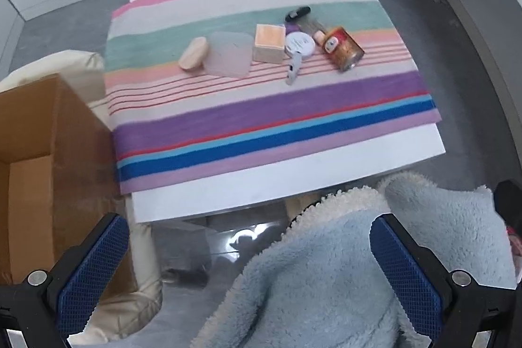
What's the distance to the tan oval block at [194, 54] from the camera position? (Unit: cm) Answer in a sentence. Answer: The camera is separated from the tan oval block at [194, 54] by 46.6 centimetres.
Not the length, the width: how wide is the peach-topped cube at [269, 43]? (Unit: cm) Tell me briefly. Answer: The width of the peach-topped cube at [269, 43] is 5.1 centimetres.
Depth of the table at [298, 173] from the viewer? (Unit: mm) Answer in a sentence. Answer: The distance between the lens and the table at [298, 173] is 438 millimetres.
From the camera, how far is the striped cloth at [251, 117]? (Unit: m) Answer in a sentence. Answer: The camera sees the striped cloth at [251, 117] at a depth of 0.470 metres.
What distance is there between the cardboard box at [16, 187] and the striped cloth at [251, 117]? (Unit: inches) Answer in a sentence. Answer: The striped cloth at [251, 117] lies at a distance from the cardboard box at [16, 187] of about 19.9 inches.
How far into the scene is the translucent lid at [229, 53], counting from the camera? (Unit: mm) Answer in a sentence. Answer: From where the picture was taken, the translucent lid at [229, 53] is about 485 millimetres away.
